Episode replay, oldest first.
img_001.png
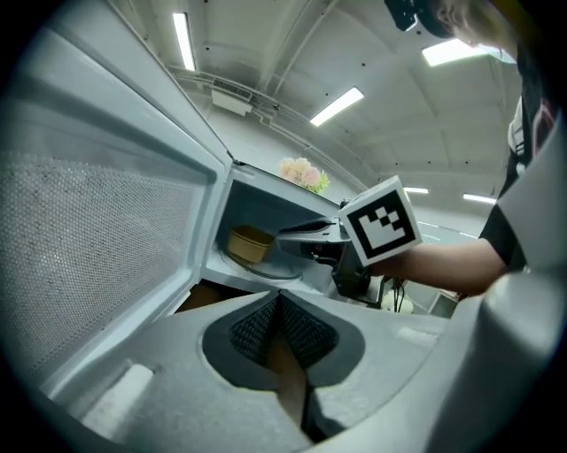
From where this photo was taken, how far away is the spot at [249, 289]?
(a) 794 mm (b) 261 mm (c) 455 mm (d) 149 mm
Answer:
b
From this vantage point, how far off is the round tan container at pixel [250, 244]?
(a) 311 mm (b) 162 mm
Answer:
a
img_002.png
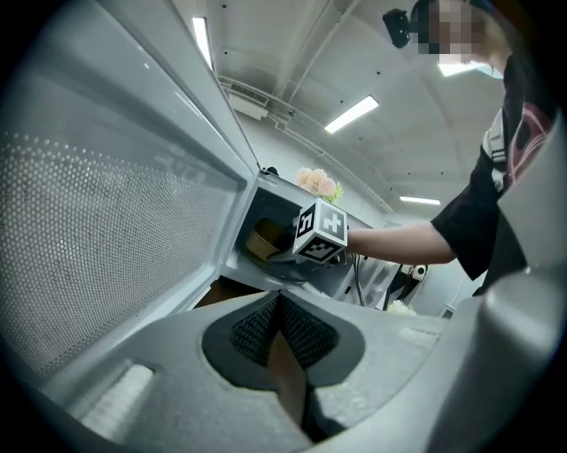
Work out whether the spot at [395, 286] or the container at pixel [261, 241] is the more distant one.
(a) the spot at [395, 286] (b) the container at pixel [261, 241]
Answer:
a
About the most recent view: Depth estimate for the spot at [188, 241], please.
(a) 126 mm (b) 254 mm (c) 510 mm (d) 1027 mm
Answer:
a
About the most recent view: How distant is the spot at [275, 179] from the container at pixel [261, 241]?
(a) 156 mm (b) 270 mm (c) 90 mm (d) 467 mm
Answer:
a
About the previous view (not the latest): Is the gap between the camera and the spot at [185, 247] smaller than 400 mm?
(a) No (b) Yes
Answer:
b
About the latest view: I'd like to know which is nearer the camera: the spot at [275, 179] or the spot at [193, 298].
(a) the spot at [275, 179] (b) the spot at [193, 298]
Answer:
b
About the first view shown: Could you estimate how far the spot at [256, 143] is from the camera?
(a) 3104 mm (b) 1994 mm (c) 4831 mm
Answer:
a
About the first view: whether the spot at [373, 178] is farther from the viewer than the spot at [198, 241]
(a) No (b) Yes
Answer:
b
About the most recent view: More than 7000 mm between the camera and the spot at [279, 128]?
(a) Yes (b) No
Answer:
b
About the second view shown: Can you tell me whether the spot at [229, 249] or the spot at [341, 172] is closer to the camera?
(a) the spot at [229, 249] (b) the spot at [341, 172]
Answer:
a
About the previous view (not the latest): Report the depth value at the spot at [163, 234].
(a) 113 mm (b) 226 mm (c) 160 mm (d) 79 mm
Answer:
a
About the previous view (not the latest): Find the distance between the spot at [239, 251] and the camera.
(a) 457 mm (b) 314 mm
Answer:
b
